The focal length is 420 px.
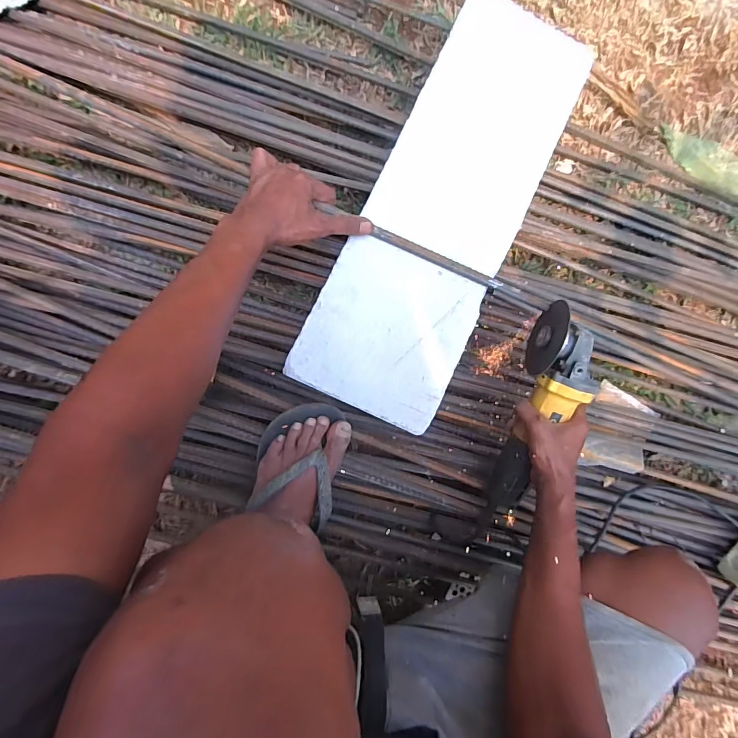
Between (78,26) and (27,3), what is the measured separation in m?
0.059

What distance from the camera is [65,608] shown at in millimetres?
191

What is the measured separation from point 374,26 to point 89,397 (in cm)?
78.6

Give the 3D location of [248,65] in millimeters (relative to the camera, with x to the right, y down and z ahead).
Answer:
(-190, -487, 670)

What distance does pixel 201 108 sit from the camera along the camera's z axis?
0.630 metres

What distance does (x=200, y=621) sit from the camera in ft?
0.524

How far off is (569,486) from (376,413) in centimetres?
25.2

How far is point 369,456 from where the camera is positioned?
648 mm

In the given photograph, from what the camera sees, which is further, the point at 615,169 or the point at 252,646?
the point at 615,169

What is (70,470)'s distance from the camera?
243 mm

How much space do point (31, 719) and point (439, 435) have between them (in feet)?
1.850

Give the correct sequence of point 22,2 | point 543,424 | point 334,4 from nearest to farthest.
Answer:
point 543,424
point 22,2
point 334,4

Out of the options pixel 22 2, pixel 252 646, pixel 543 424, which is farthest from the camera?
pixel 22 2

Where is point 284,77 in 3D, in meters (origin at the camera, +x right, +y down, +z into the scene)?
(-0.138, -0.484, 0.690)

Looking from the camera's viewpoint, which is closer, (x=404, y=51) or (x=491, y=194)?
(x=491, y=194)

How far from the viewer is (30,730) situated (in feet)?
0.529

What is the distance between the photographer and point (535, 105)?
1.877ft

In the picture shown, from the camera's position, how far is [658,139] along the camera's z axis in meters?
0.734

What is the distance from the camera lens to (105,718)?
0.147 meters

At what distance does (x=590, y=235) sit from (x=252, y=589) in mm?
812

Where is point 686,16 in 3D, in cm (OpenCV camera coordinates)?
(59.1, -65.6, 72.2)

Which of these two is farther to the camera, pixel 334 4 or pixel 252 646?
pixel 334 4

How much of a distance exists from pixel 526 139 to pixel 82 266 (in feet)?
2.213
